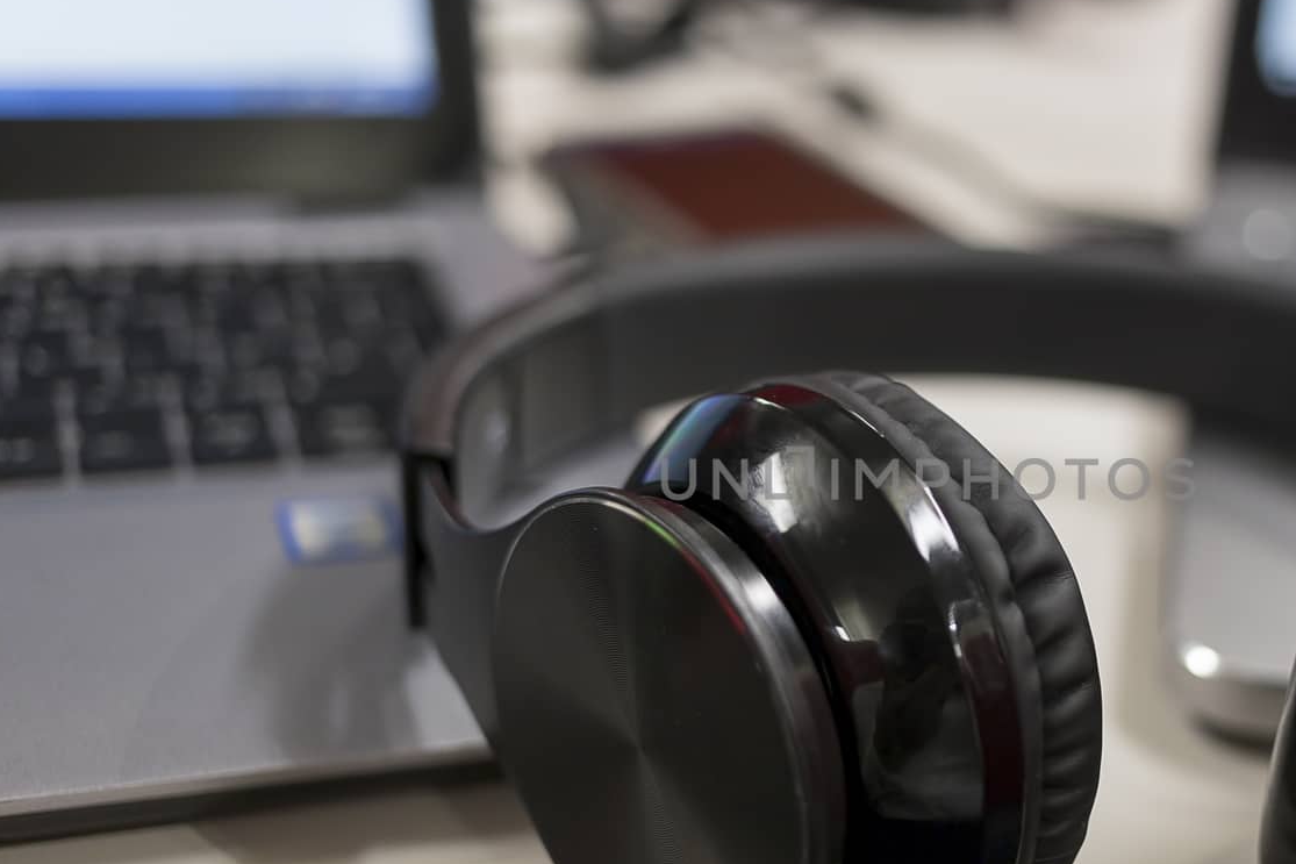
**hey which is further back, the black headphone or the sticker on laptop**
The sticker on laptop.

